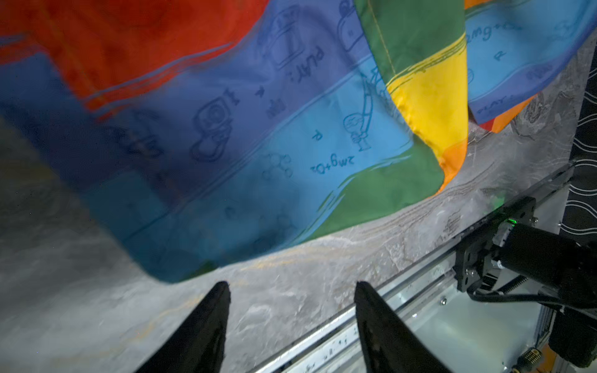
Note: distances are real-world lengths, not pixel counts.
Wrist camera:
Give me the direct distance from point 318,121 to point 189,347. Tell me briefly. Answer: Around 11.2 centimeters, point to point.
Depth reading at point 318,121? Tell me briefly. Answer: Point 318,121 sits about 12.6 centimeters away.
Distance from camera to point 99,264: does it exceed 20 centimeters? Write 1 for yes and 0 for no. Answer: 0
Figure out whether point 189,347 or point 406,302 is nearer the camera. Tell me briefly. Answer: That's point 189,347.
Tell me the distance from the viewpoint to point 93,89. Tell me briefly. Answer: It's about 8.3 centimeters away.
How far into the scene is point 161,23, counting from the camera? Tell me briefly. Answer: 8.2 centimeters.
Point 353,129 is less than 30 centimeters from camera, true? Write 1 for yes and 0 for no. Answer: 1
